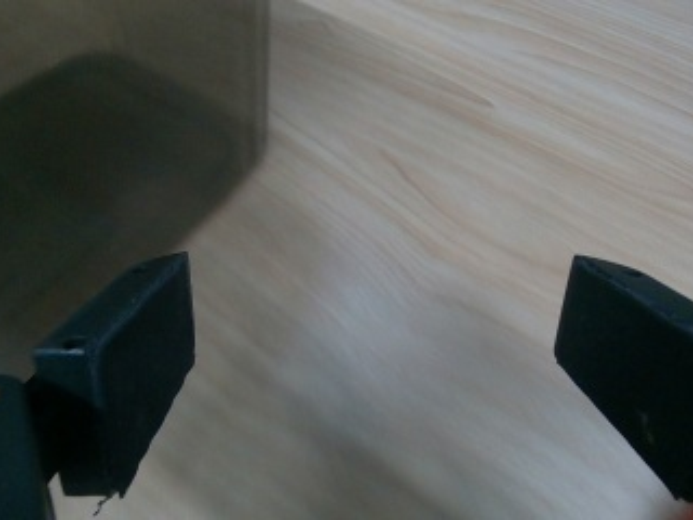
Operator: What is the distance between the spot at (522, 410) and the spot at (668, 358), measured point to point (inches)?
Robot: roughly 3.5 inches
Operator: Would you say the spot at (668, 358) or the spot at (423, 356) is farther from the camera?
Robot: the spot at (423, 356)
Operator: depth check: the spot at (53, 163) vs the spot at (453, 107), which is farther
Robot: the spot at (453, 107)
